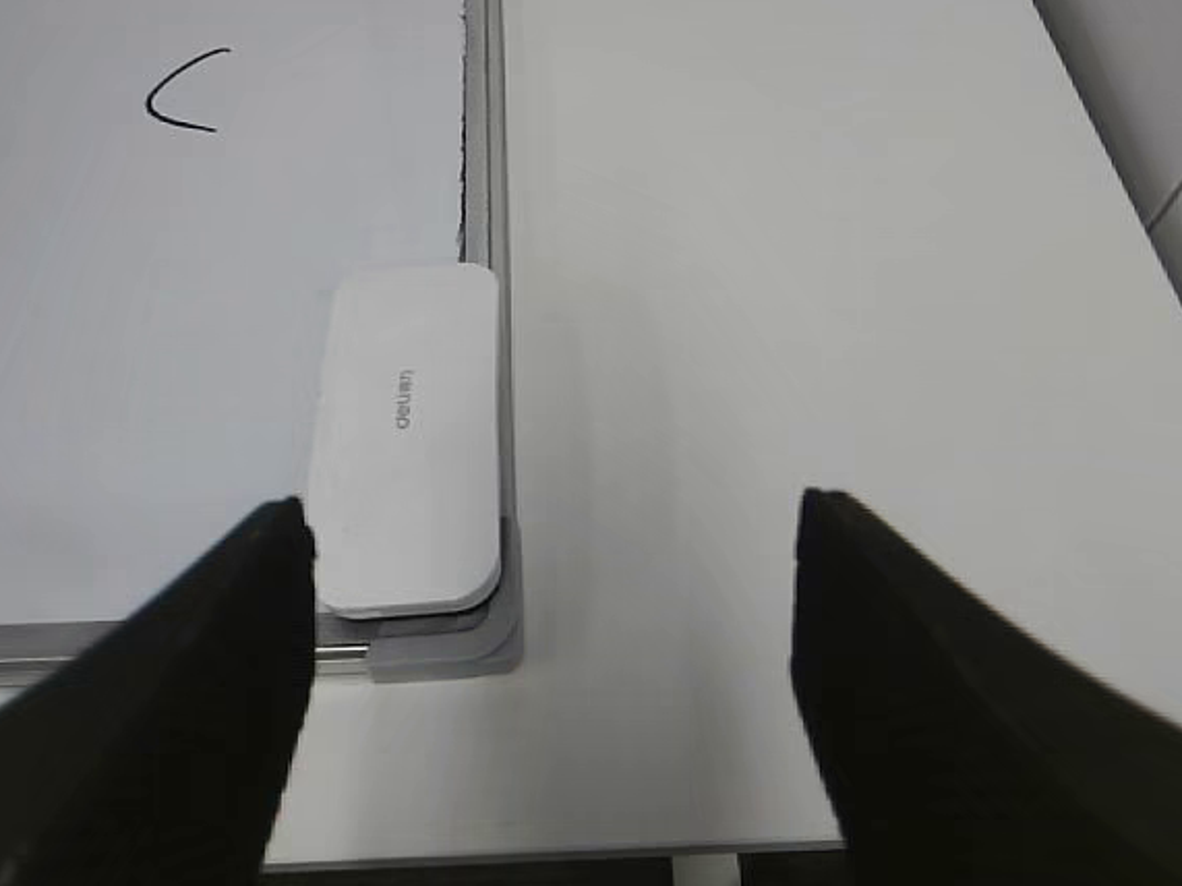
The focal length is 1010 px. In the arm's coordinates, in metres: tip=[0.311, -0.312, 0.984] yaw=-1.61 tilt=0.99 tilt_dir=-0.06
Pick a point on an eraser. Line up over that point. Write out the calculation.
Eraser: pixel (408, 439)
Where the gripper would land: (514, 829)
Gap right in the picture ≈ -0.036 m
Gap up in the picture ≈ 0.114 m
Picture right, in the arm's axes = (cos(yaw), sin(yaw)) = (cos(-1.61), sin(-1.61)) = (-0.039, -0.999)
Picture up, in the arm's axes = (-sin(yaw), cos(yaw)) = (0.999, -0.039)
Move = gap right × picture right + gap up × picture up = -0.036 × (-0.039, -0.999) + 0.114 × (0.999, -0.039) = (0.115, 0.032) m
Target = tip + move = (0.311, -0.312) + (0.115, 0.032) = (0.426, -0.280) m
Distance to move = √(0.115² + 0.032²) = 0.119 m
Lined up to begin with (within 0.02 m)? 0.119 ≥ 0.02, so no
